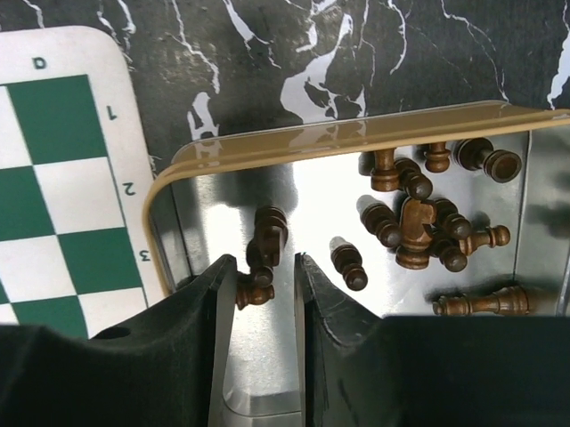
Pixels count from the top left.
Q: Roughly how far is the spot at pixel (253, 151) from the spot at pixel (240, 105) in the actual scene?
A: My estimate is 4.4cm.
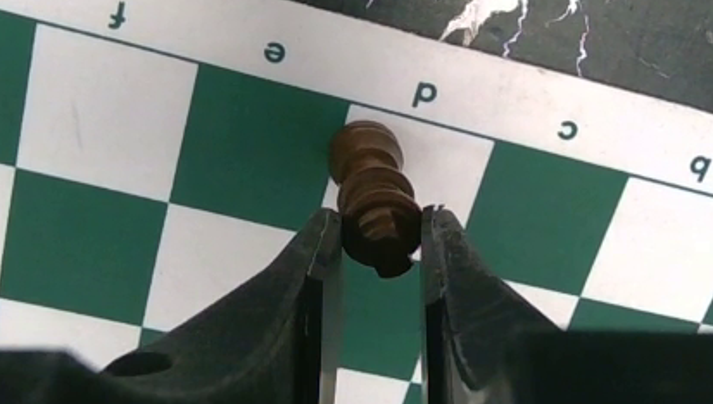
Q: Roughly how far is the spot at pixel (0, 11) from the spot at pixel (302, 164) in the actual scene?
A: My estimate is 7.7cm.
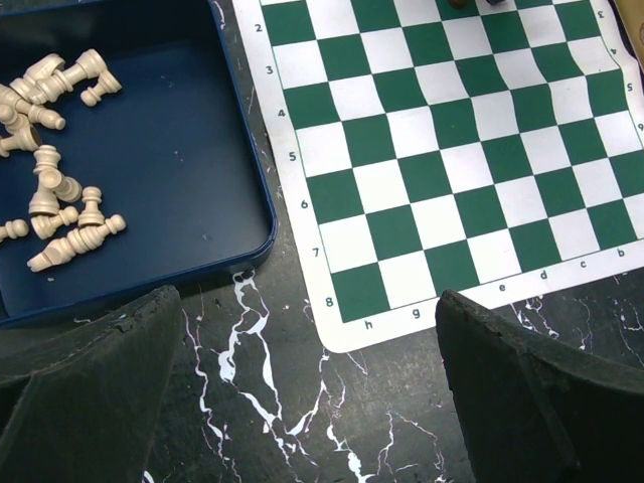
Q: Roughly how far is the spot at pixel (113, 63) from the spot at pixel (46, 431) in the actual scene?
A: My estimate is 31.7cm.
